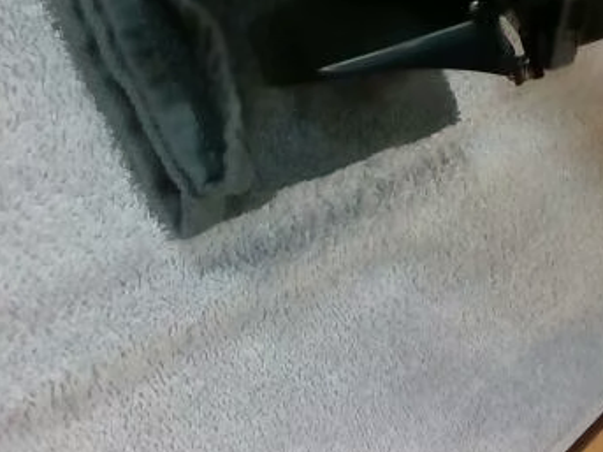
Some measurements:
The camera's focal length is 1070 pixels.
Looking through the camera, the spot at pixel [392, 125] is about 443 mm away.
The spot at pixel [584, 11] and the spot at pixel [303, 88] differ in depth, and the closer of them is the spot at pixel [584, 11].
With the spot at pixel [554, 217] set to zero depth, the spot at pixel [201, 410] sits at -156 mm.
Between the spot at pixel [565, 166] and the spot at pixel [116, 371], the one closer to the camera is the spot at pixel [116, 371].
